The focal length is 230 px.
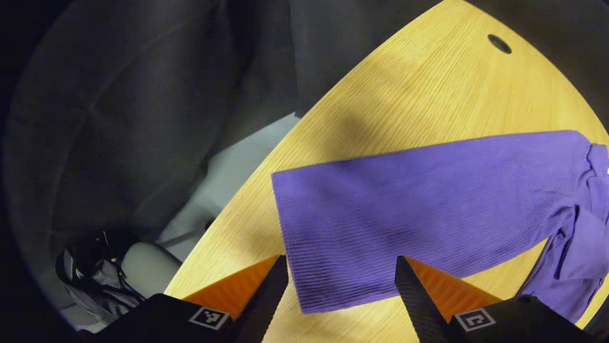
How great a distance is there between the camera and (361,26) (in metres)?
0.58

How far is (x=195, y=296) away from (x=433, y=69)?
0.33 m

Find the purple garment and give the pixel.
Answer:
(450,208)

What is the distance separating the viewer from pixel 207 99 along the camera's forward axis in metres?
0.71

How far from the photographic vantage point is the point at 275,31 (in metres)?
0.65

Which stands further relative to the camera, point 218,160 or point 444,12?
point 218,160

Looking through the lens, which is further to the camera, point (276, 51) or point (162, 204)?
point (162, 204)

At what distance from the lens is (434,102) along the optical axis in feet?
0.69

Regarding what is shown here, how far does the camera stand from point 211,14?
414 mm

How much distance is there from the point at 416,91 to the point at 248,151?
1108 millimetres

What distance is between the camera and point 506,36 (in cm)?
24.3

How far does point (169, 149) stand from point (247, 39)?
50.0cm

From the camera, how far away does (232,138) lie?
1100 millimetres

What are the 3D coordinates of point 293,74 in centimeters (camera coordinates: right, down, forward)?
(-6.3, -47.0, 90.1)

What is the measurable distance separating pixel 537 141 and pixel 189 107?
2.840ft

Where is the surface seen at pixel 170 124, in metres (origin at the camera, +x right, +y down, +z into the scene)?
(-0.439, -0.167, 0.636)

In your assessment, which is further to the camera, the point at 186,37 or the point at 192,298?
the point at 186,37

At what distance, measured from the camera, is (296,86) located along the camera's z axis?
39.46 inches
